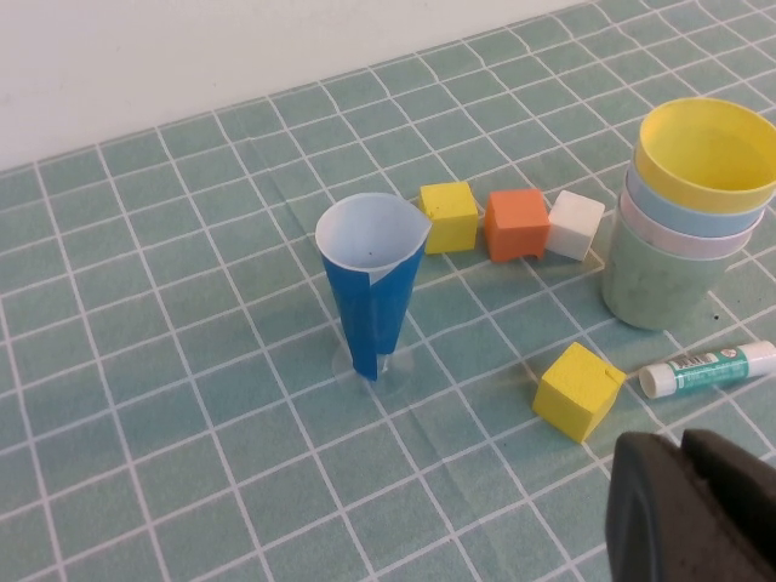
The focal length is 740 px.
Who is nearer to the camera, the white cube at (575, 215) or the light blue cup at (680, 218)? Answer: The light blue cup.
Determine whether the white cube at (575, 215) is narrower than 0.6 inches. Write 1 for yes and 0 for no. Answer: 0
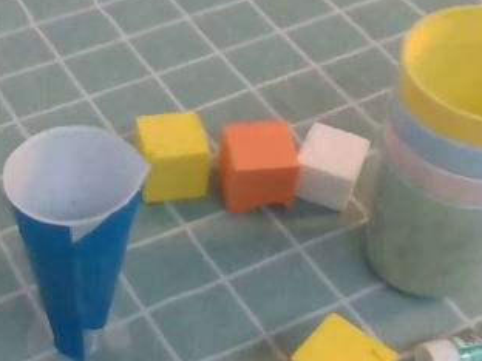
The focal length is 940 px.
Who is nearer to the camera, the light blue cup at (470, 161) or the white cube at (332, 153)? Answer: The light blue cup.
